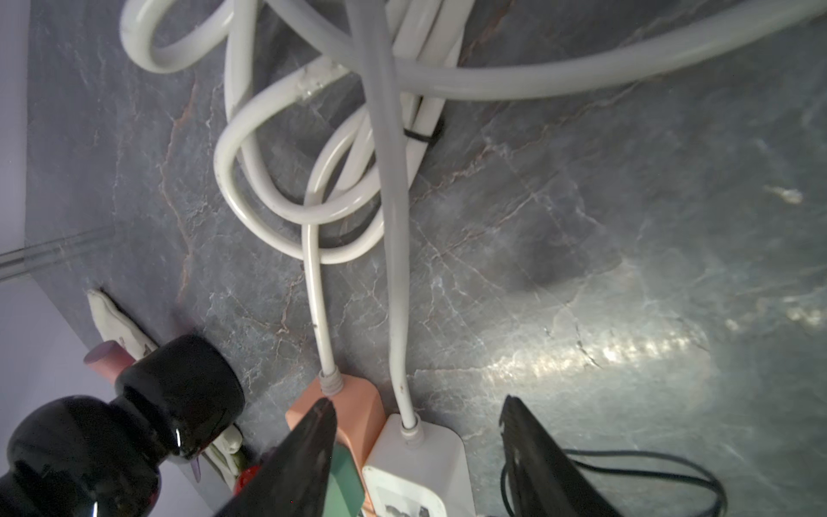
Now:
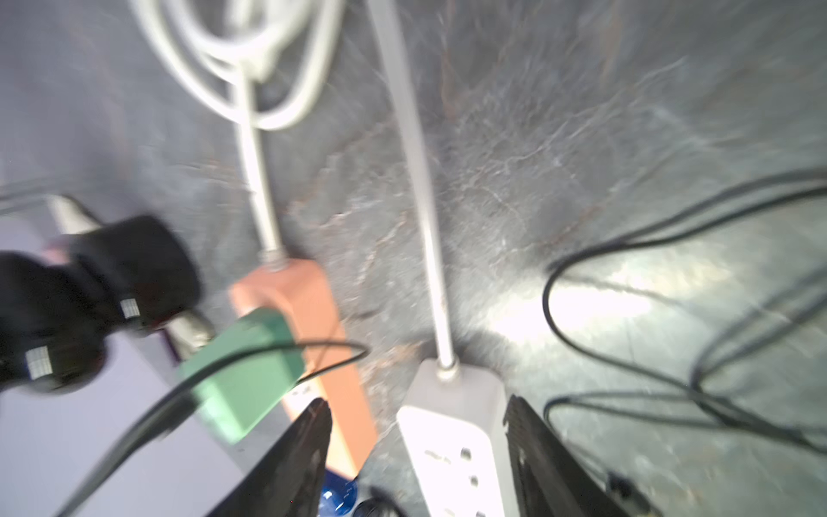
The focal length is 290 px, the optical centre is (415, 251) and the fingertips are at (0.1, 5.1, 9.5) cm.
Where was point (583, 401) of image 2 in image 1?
out of view
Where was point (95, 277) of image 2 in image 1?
[141, 408]
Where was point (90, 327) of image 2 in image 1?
[146, 468]
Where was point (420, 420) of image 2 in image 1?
out of view
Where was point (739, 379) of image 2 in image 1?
out of view
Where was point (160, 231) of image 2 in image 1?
[208, 352]
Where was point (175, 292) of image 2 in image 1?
[220, 413]
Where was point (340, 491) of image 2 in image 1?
out of view
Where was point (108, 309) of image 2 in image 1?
[154, 440]
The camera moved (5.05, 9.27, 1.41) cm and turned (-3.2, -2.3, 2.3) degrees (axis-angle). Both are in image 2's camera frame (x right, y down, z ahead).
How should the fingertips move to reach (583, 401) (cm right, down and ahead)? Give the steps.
Same point in image 1: out of view, so can't triangulate
Estimated depth: about 13.6 cm
Right of the camera: about 7.9 cm
Down from the camera: about 6.6 cm
From the fingertips = (right, down, depth) - fingertips = (7.9, 6.6, 13.6) - (0.1, 5.1, 9.5) = (7.8, 1.5, 4.1) cm
Is that point where the fingertips would close? no
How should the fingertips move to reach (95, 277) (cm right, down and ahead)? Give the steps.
Same point in image 1: (141, 408)
Lens distortion: small
Corrected for the turn = (141, 408) rotated by (3.2, 2.3, -2.3) degrees = (175, 393)
Parallax in y = 393 - 277 = 116 px
Pixels from centre = 393 - 251 = 142 px
Depth = (focal length * move down - pixels from centre * move ahead) / parallax = (290 * 9.27 - 142 * 1.41) / 116 = (2688.3 - 200.22) / 116 = 2488.08 / 116 = 21.4 cm
Right of the camera = (x - centre x) * depth / focal length = (95 - 415) * 21.4 / 290 = -23.6 cm
Down from the camera = (y - centre y) * depth / focal length = (277 - 251) * 21.4 / 290 = 1.9 cm
From the fingertips = (right, down, depth) - fingertips = (-23.6, 1.9, 21.4) - (0.1, 5.1, 9.5) = (-23.7, -3.2, 11.9) cm
Is that point where the fingertips would close? no
